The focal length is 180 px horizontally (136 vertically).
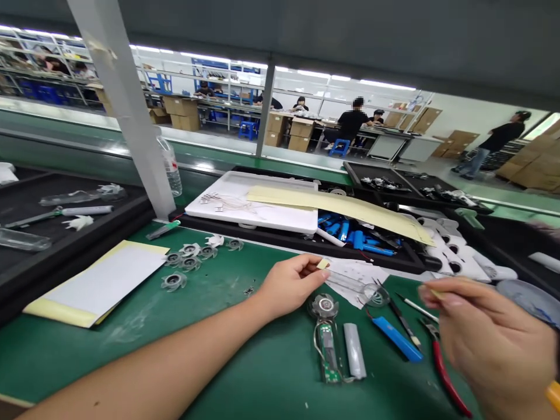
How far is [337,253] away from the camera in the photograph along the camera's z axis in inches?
15.04

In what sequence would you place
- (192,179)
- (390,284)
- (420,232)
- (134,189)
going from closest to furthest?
(390,284), (134,189), (420,232), (192,179)

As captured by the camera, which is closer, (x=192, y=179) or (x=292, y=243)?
(x=292, y=243)

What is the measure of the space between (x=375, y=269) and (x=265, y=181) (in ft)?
1.264

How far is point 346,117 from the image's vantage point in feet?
11.246

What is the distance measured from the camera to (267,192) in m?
0.460

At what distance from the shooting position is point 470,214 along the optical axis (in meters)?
0.634

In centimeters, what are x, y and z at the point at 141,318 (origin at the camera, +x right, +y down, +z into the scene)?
(-18.9, 19.6, 24.9)

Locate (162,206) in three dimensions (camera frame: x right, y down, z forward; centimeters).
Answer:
(-24.3, -1.0, 37.9)

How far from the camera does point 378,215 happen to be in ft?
1.478

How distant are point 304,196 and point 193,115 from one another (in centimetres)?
469.2

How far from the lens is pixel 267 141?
345.7cm

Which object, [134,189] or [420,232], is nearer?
[134,189]

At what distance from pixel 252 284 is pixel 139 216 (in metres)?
0.292

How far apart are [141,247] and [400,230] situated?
55.7cm

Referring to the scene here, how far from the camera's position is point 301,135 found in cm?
356.0

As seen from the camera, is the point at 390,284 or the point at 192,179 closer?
the point at 390,284

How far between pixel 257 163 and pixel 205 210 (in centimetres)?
65.9

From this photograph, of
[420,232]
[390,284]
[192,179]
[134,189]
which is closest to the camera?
[390,284]

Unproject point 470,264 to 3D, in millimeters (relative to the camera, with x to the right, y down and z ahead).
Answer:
(450, 171, 434)

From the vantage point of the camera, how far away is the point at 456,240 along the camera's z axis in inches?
19.42

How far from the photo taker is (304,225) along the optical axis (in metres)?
0.372

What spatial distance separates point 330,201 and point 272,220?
0.169 meters
